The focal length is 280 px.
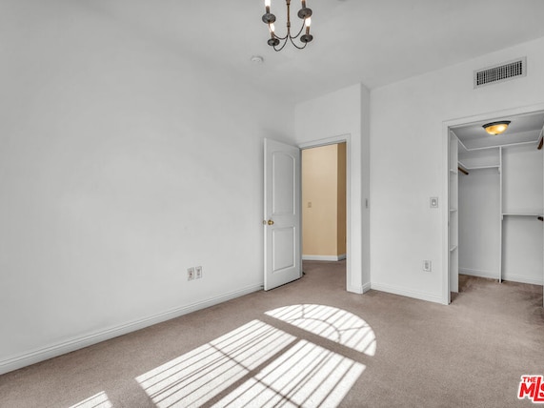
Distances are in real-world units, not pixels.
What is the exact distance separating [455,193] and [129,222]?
3.75 meters

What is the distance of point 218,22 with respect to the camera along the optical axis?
243 cm

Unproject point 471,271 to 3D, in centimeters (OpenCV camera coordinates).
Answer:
(310, 105, 457)

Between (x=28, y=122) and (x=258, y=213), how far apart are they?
2502mm

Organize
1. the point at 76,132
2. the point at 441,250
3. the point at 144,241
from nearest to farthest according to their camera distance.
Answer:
1. the point at 76,132
2. the point at 144,241
3. the point at 441,250

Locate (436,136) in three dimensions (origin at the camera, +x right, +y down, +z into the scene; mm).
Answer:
(1902, -779, 3370)

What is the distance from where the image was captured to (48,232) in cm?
199

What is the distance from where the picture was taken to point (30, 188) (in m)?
1.91

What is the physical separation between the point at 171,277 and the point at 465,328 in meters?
2.76

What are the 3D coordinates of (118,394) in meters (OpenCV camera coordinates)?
(-0.91, 1.13, 1.63)

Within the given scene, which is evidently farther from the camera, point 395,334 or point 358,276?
point 358,276

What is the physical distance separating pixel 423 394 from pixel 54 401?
6.99ft

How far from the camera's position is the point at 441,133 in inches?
131

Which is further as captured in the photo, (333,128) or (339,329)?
(333,128)

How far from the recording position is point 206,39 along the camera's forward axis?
8.77 feet

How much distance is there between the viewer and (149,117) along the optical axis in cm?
260

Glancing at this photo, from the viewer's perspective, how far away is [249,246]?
3.62 metres

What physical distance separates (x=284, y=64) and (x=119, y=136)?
6.29 feet

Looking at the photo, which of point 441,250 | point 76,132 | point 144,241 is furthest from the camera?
point 441,250

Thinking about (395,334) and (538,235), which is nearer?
(395,334)

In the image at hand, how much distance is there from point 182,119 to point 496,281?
4776 millimetres

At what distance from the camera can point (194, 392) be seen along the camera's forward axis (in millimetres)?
1681

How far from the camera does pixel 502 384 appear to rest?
1.80 metres
